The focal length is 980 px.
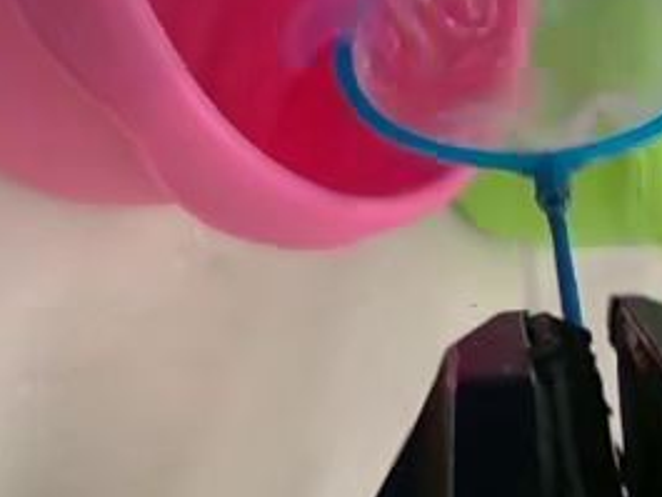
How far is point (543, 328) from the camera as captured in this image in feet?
0.278

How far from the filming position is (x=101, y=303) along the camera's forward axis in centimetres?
25.3

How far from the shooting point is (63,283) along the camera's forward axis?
246 millimetres

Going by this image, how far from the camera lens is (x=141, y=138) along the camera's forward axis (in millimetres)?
167

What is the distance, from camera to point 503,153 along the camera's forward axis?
0.560 feet

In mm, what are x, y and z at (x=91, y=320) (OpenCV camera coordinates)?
(-56, 18, 251)

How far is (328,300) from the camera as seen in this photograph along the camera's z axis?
30.2 centimetres

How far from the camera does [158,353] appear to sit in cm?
26.3

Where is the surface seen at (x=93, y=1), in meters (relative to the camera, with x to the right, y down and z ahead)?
(-0.034, -0.036, 0.152)

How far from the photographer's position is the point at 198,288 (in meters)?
0.272

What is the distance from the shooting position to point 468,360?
0.078m
